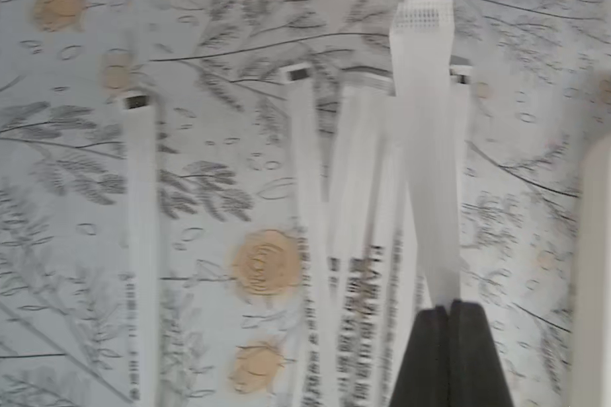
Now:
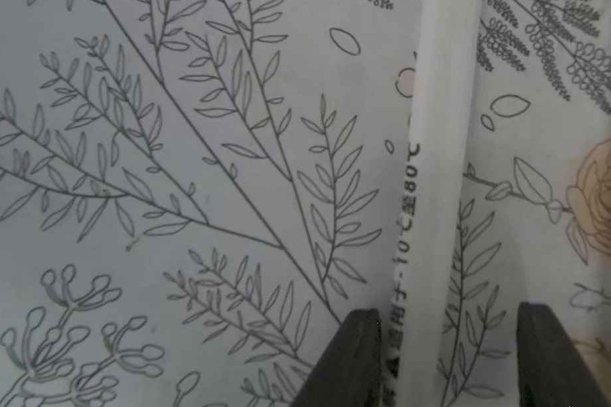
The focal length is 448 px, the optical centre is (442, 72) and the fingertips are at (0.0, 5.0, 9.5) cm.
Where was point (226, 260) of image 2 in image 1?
[29, 373]
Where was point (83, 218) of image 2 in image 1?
out of view
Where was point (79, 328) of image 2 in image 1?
out of view
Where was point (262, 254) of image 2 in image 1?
[52, 362]
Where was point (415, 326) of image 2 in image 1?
[144, 368]
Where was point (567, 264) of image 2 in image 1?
[237, 307]
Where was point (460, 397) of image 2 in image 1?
[188, 401]
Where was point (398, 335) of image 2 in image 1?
[135, 376]
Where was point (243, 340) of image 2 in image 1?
out of view
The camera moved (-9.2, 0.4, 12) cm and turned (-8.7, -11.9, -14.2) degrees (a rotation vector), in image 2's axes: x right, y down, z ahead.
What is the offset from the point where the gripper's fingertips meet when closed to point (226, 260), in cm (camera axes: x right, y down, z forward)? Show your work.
Same point in image 1: (29, 373)
Lens distortion: small, but non-square pixels can throw off triangulation
Depth by eye ≈ 9.7 cm
Right of the camera ≈ -4.7 cm
Down from the camera ≈ 3.8 cm
From the fingertips = (right, down, depth) − fingertips = (-4.7, 3.8, 9.7) − (0.0, 5.0, 9.5) = (-4.7, -1.2, 0.2) cm
Between the fingers? maybe
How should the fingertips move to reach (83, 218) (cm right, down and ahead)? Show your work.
Same point in image 1: out of view, so can't triangulate
Depth by eye ≈ 9.5 cm
Right of the camera ≈ -7.6 cm
Down from the camera ≈ 2.9 cm
From the fingertips = (right, down, depth) − fingertips = (-7.6, 2.9, 9.5) − (0.0, 5.0, 9.5) = (-7.6, -2.1, 0.0) cm
Between the fingers? no
